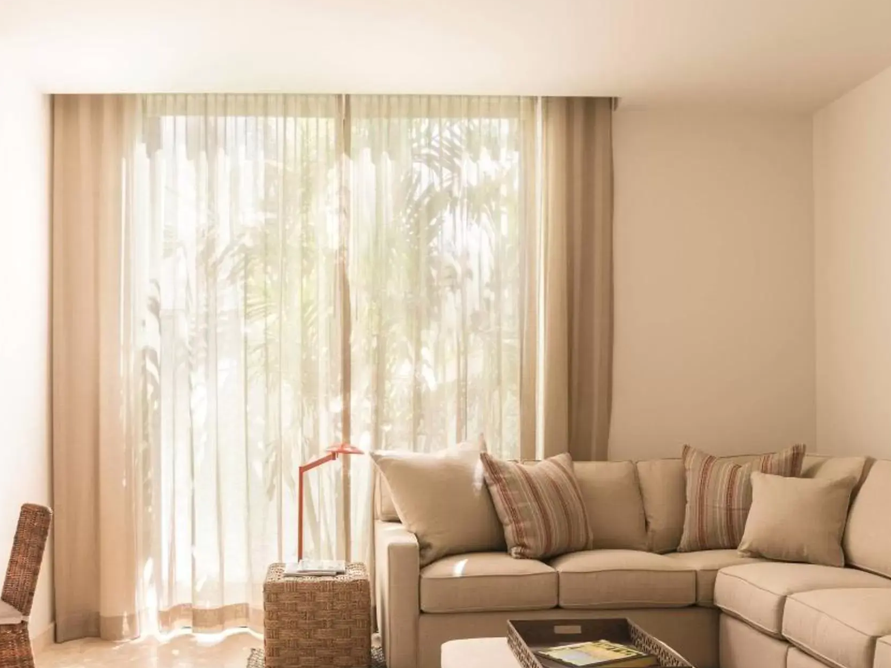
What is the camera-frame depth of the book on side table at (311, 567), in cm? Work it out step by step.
Edges: (284, 568), (347, 568)
True span across the line of sight ≈ 27.3 cm
Span in the image = 347 − 284 = 63 px
Focal length ≈ 960 px
Depth = focal length × true span / span in the image = 960 × 27.3 / 63 = 416.0 cm
